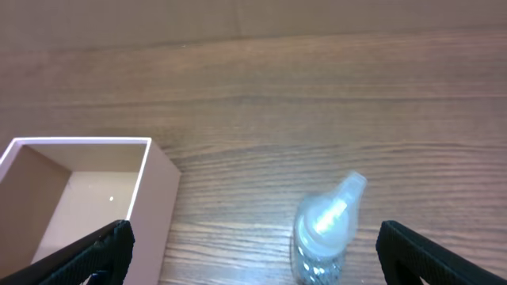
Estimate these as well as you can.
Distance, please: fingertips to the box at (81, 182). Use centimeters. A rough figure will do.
40 cm
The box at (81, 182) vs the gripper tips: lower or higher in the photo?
higher
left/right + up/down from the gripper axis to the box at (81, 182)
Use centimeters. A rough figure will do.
27 cm left; 15 cm down
